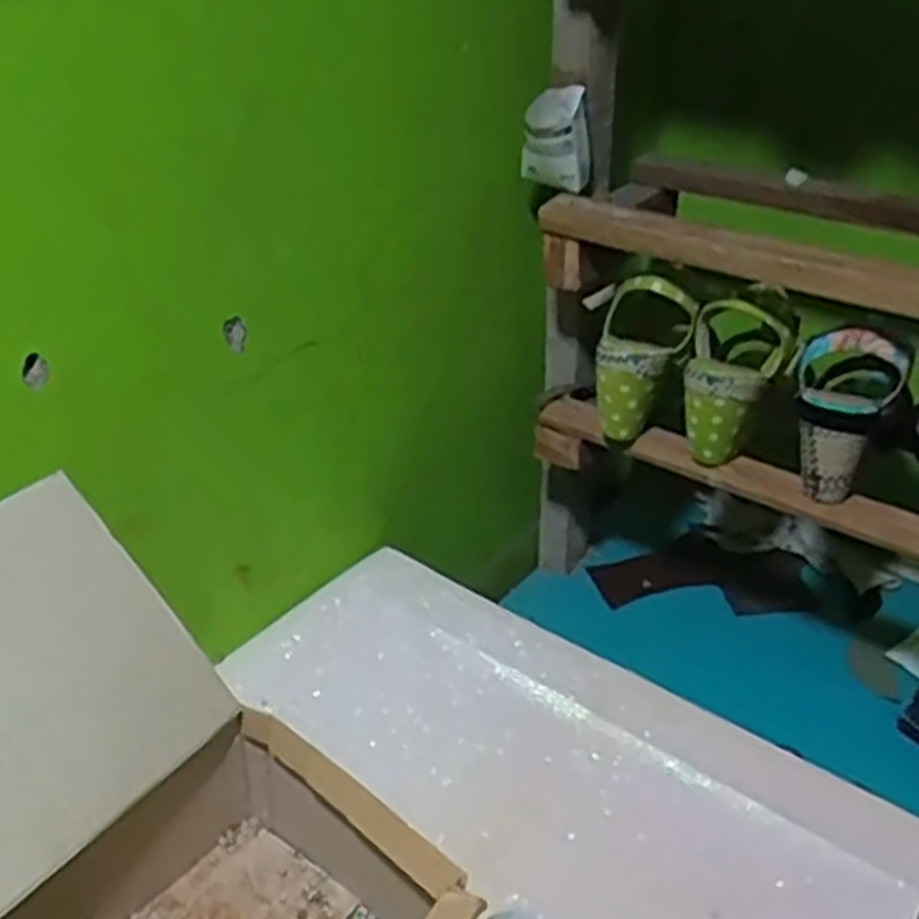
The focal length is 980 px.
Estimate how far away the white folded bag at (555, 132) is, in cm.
83.3
